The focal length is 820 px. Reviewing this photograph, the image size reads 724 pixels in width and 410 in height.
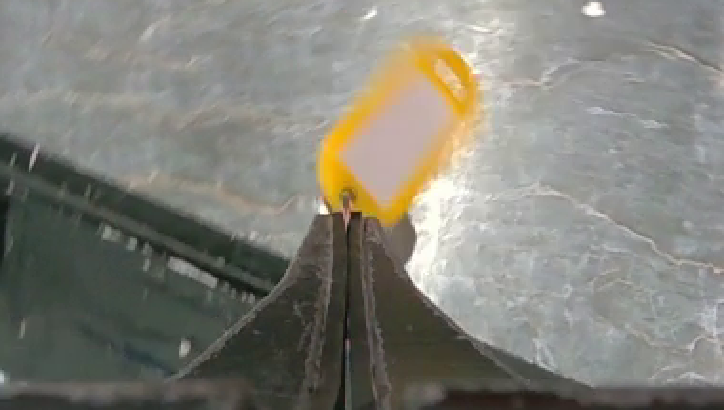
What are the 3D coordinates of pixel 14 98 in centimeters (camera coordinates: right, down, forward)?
(-20.2, -6.2, 47.2)

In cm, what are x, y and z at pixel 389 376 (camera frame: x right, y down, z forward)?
(0.3, 1.6, 8.0)

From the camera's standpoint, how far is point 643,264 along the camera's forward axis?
1.093 feet

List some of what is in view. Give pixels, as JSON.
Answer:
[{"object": "yellow-orange oblong plastic-tagged key", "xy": [397, 130]}]

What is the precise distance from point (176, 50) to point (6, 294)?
7.46 inches

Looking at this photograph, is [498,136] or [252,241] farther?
[252,241]

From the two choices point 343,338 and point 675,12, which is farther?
point 675,12

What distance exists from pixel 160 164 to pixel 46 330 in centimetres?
13.0

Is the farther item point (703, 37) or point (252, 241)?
point (252, 241)

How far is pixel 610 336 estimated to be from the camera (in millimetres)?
343

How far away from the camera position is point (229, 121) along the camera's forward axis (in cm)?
40.9

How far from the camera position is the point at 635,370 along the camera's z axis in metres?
0.341

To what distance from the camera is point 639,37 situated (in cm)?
32.0

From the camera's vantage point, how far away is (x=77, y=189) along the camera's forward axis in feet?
1.514

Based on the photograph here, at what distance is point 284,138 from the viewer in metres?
0.396

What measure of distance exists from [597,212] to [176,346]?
230 mm

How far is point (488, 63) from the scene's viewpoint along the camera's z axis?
1.141ft

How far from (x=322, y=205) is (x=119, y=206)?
12.8 centimetres
